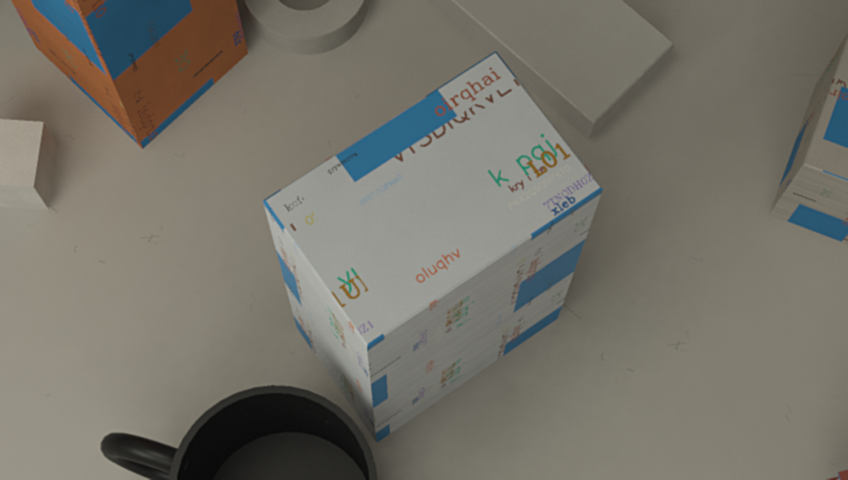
(1) Work out how far the box seen at (433, 243) is from the camera's viewpoint.
[A] 120.5 cm
[B] 35.0 cm
[C] 79.8 cm
[D] 52.9 cm
Solution: D
(2) Is pixel (841, 212) less than 52 cm out from the lens?
[A] Yes
[B] No
Solution: B
(3) Range to the mug seen at (255, 442)?
[A] 43.1 cm
[B] 27.4 cm
[C] 17.4 cm
[D] 67.8 cm
Solution: D
(4) How far from the camera would you say pixel (115, 105) is?
[A] 68.8 cm
[B] 39.9 cm
[C] 13.4 cm
[D] 23.1 cm
Solution: A
(5) Distance of pixel (51, 370) from the lens?
[A] 283.5 cm
[B] 139.9 cm
[C] 69.1 cm
[D] 34.1 cm
Solution: C
